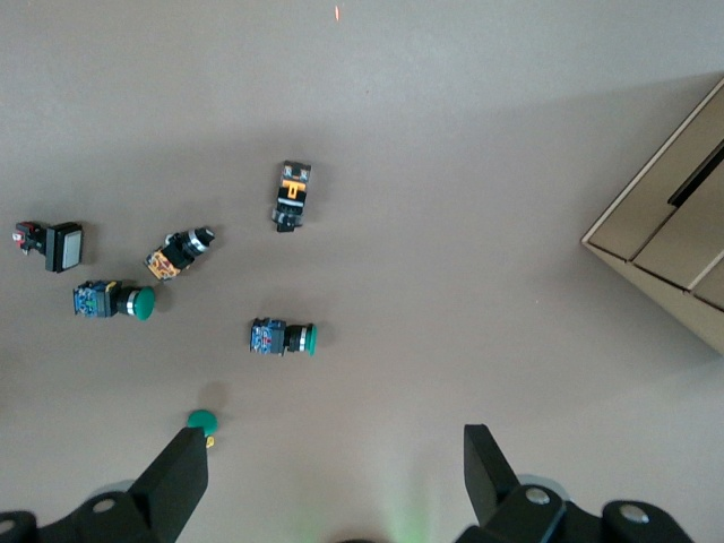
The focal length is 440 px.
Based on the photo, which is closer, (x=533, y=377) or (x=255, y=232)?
(x=255, y=232)

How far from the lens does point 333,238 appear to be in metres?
0.518

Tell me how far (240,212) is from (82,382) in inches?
12.27

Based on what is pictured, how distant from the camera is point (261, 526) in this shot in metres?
0.669

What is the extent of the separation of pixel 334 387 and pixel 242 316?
0.157 meters

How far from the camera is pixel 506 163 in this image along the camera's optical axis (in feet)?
1.651

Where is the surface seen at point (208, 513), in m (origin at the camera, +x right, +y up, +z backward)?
(-0.234, -0.360, -0.651)

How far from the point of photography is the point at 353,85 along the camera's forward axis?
1.511ft

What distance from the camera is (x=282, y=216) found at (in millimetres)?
474

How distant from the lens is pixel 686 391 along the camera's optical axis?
0.646 meters

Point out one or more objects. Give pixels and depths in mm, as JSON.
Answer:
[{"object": "cardboard box", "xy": [669, 226], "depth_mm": 442}]

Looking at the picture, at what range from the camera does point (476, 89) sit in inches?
18.59

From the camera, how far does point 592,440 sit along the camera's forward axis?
66.3 cm

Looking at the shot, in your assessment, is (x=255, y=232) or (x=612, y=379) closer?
(x=255, y=232)

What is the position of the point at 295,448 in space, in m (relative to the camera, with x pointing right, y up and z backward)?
(-0.098, -0.250, -0.621)

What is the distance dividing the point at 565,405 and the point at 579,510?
1.964 ft

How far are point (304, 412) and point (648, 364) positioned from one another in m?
0.494

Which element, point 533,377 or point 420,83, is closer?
point 420,83
